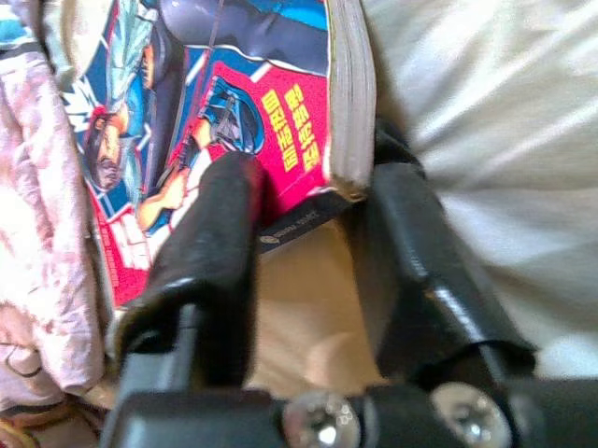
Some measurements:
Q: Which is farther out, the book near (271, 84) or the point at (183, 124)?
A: The point at (183, 124)
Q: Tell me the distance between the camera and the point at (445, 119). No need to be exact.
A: 8 cm
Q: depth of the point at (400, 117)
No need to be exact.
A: 8 cm
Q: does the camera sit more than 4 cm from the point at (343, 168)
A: Yes
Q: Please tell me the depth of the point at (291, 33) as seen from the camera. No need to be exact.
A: 9 cm
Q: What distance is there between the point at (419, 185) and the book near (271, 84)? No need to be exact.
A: 5 cm
